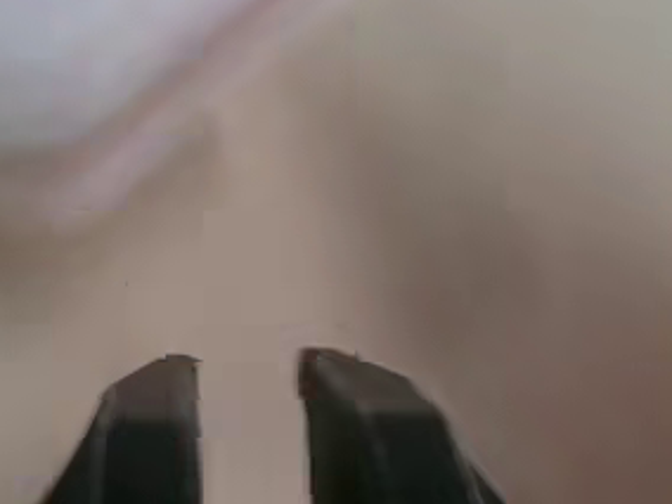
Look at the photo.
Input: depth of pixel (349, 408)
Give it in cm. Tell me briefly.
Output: Roughly 7.7 cm.
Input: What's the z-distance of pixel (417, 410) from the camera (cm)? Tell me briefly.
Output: Somewhere near 7.7 cm.
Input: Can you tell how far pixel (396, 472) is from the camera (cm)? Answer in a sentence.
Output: I'd say 6.9 cm.
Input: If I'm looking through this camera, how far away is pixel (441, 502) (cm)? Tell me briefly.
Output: Roughly 6.7 cm from the viewpoint.
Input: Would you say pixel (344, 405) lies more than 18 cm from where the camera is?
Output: no
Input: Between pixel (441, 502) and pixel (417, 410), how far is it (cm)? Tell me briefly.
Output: About 1.1 cm, straight-line.
